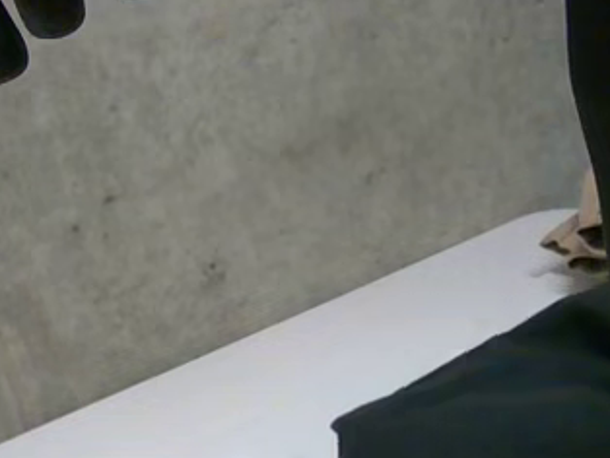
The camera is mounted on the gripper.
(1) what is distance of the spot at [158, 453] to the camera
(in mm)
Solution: 523 millimeters
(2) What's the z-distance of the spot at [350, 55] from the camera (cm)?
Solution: 78.3 centimeters
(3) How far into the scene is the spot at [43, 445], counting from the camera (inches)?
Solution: 23.2 inches
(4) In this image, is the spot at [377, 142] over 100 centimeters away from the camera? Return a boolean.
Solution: false
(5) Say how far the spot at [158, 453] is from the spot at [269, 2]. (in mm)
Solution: 431 millimeters
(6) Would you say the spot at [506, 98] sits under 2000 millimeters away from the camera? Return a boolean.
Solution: true
